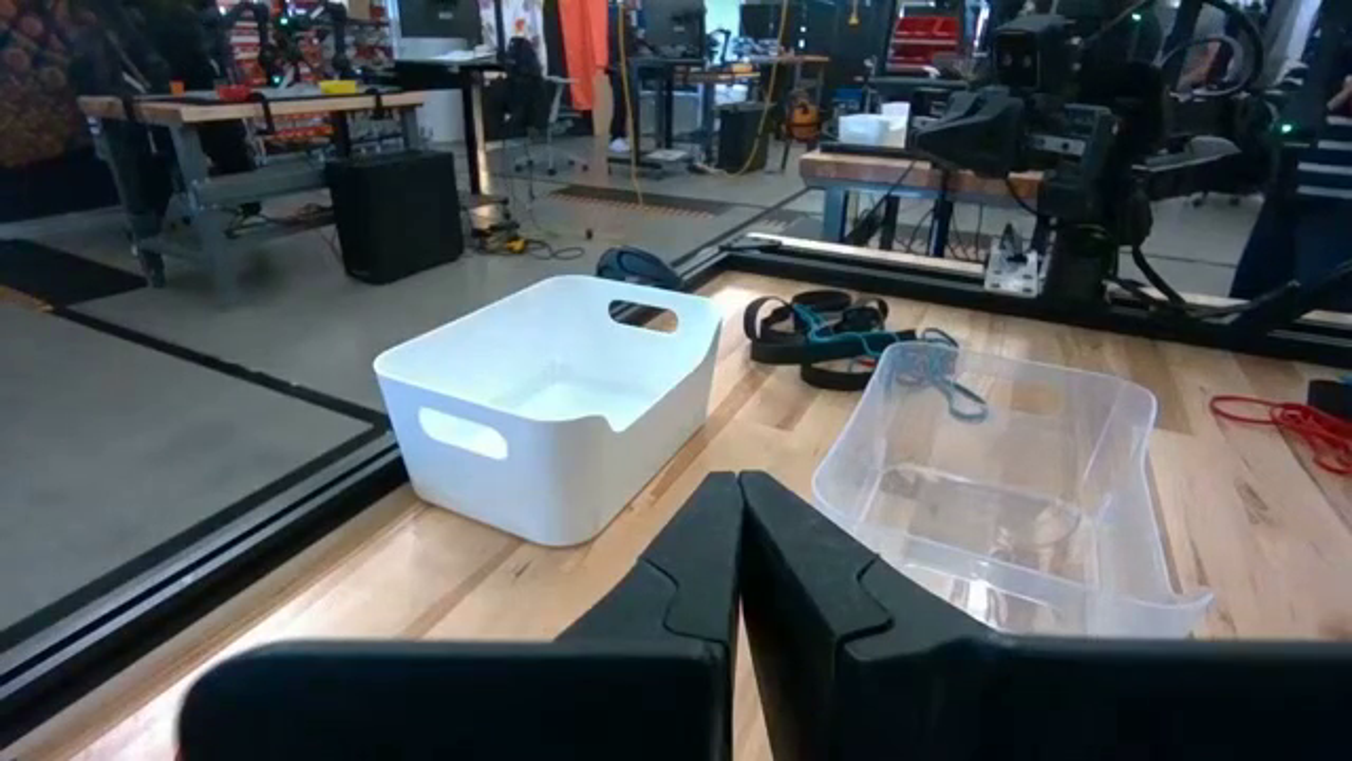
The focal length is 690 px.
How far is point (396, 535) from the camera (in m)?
0.363
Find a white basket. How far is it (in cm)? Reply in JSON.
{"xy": [546, 398], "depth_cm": 49.4}
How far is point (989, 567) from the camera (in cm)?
33.8
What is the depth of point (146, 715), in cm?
26.2
